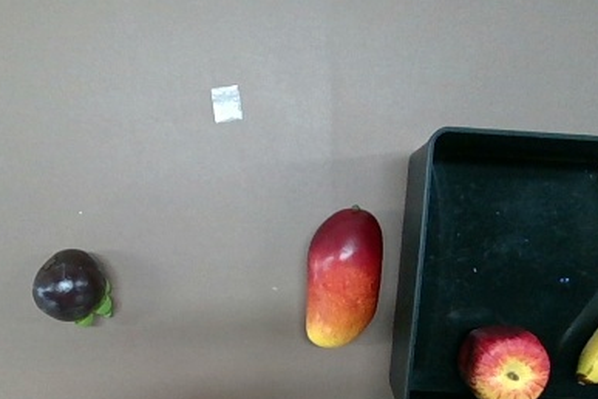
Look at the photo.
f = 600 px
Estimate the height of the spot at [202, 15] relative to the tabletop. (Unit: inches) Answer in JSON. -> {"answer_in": 0.0}
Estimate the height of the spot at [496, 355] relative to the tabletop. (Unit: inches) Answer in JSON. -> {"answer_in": 2.4}
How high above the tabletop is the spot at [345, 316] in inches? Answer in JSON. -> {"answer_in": 2.0}
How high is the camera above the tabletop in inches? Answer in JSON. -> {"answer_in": 21.3}
